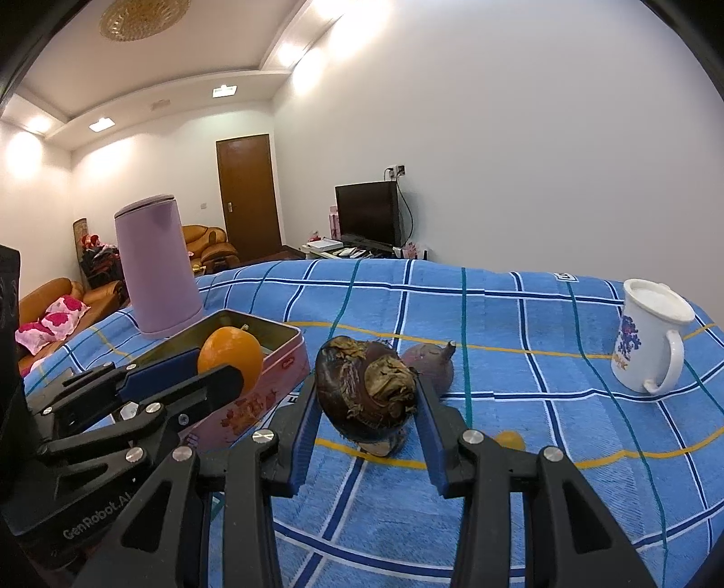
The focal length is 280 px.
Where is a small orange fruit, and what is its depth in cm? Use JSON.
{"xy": [232, 346], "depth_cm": 12.8}
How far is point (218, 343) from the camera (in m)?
0.127
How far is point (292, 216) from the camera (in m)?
3.737
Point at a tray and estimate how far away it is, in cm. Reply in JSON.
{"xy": [285, 368], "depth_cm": 24.6}
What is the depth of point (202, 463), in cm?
6.5
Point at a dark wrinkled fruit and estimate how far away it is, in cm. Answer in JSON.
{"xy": [365, 388], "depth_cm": 9.6}
